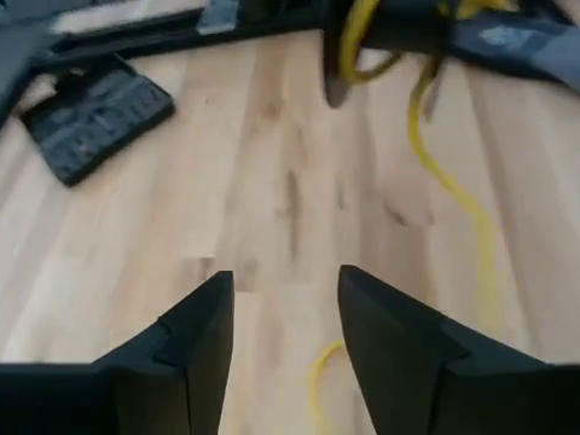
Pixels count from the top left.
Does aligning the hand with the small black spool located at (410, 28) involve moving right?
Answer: yes
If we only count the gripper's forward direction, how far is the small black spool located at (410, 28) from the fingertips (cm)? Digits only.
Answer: 3.2
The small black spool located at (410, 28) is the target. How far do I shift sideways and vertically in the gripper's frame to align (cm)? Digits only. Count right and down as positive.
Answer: 3.8, -7.0
